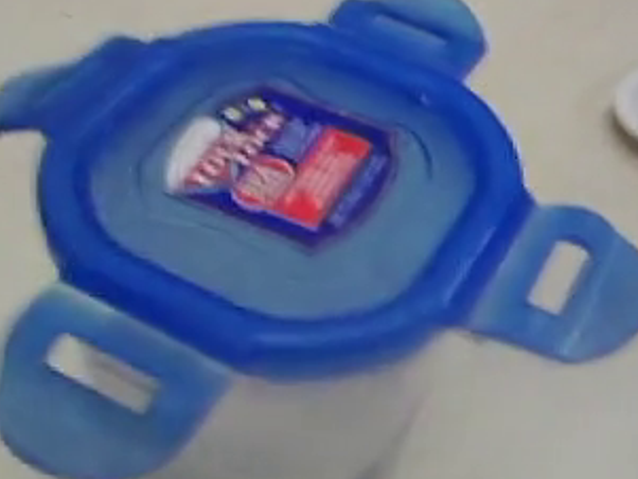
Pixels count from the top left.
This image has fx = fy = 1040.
How much distance separates the camera from pixel <344, 259>? Tell me briefly.
Pixel <344, 259> sits 166 mm from the camera.
Check whether the distance from the camera to the tape measure at <518, 175> is below 78 mm.
I don't see a tape measure.
Where in the image can you see the blue lid?
<276, 187>
